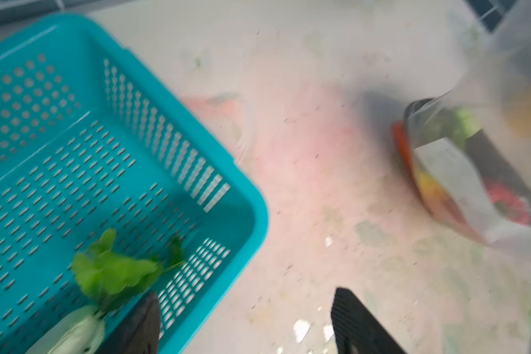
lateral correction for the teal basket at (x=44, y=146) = Left.
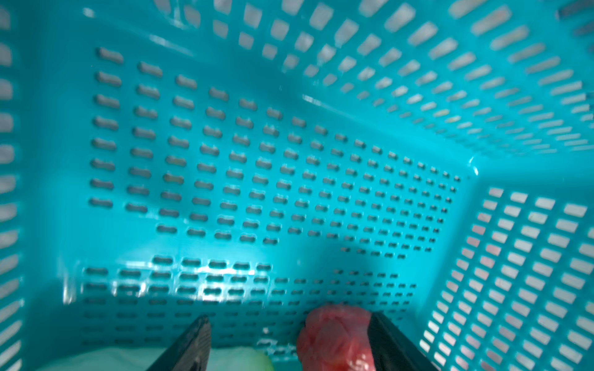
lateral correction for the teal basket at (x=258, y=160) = Left.
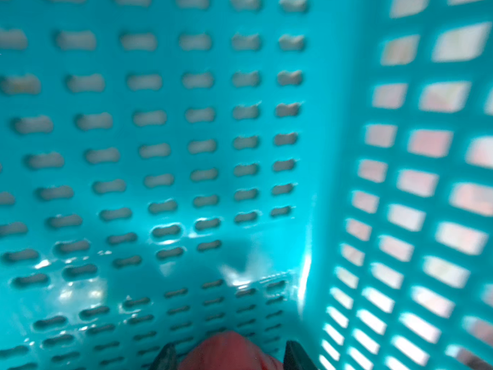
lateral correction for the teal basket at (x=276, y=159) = Right.
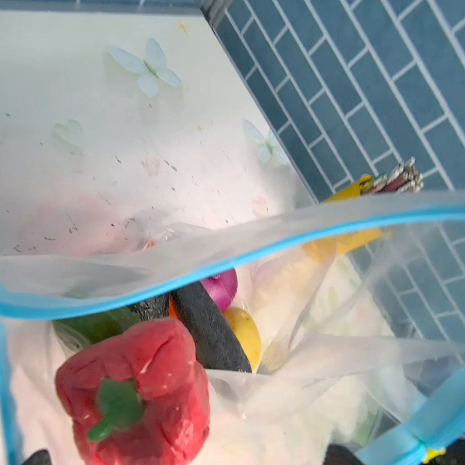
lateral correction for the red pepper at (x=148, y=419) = Left.
